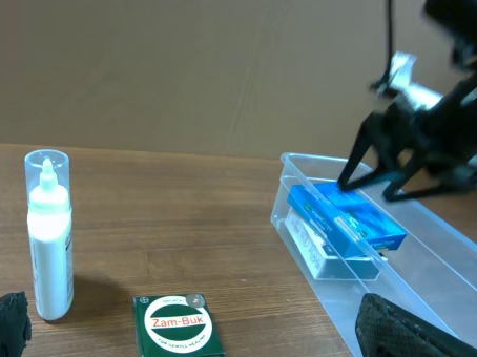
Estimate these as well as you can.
(1) Distance the end effector must still advance to draw level with the container near x=442, y=278, in centimeters?
Solution: 20.6
(2) Give me the side offset to the container near x=442, y=278, measured from the fingertips. In centimeters, please. Use signs: + is right.
Solution: 25.8
(3) Still short of the small green Zam-Buk box near x=181, y=351 after the jaws advance 5 centimetres straight ahead? Write 1 for yes and 0 for no.
Solution: 1
(4) Relative to my fingertips, how far to the side is the small green Zam-Buk box near x=181, y=351, in centimeters? Positive means right.
Solution: -1.0
(5) Tell me whether the small green Zam-Buk box near x=181, y=351 is above or below the gripper axis in the wrist view, and how far. In centimeters, please. Positive means up.
Solution: -15.0
